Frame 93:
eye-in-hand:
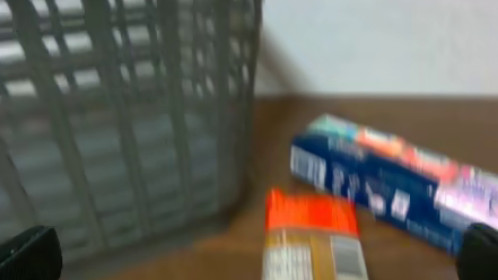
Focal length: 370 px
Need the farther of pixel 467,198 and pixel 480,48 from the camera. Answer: Pixel 480,48.
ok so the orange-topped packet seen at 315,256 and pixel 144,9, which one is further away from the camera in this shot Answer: The orange-topped packet seen at 315,256.
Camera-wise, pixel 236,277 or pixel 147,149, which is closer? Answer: Pixel 147,149.
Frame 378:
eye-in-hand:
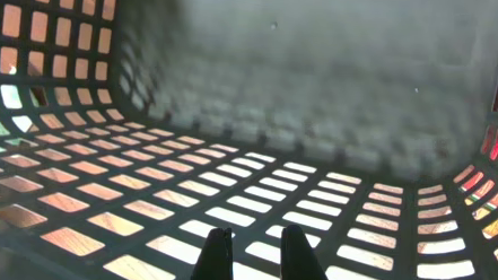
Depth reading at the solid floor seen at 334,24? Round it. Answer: About 31 centimetres.
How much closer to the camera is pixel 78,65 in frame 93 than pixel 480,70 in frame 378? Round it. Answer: 6 centimetres.
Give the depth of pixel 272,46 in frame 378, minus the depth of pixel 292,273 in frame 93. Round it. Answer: 6 centimetres.
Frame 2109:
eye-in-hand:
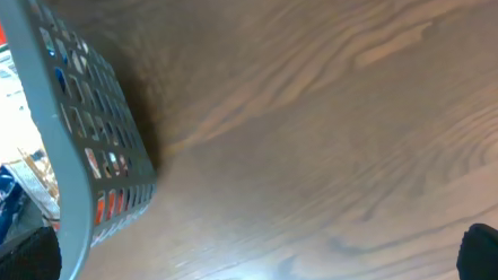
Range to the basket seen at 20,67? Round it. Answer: About 22 centimetres.
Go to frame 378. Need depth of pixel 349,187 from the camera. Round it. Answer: About 28 centimetres.
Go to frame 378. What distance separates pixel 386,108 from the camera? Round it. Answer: About 30 centimetres.
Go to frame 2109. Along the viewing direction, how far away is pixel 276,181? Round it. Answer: About 48 centimetres.
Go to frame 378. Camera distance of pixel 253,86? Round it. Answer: About 35 centimetres.
